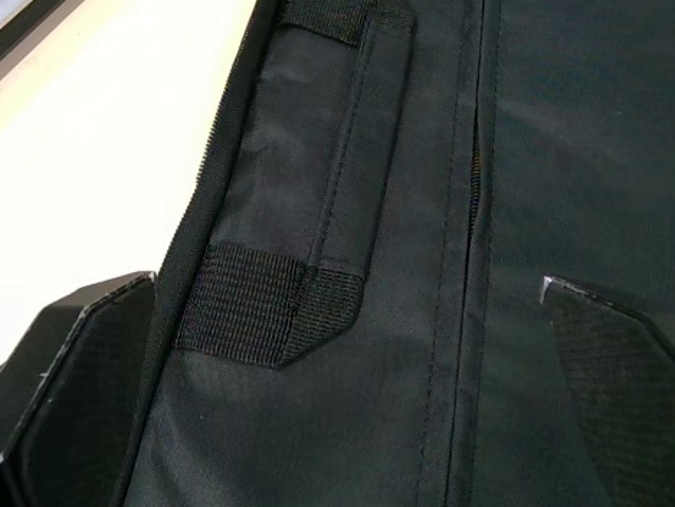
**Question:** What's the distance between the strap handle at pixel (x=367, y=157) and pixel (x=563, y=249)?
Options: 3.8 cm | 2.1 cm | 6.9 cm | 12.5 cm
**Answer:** 6.9 cm

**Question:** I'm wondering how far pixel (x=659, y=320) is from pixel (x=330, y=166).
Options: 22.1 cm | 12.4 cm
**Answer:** 12.4 cm

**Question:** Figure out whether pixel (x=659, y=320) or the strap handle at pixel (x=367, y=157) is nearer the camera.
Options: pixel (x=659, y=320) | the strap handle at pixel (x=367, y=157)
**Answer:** pixel (x=659, y=320)

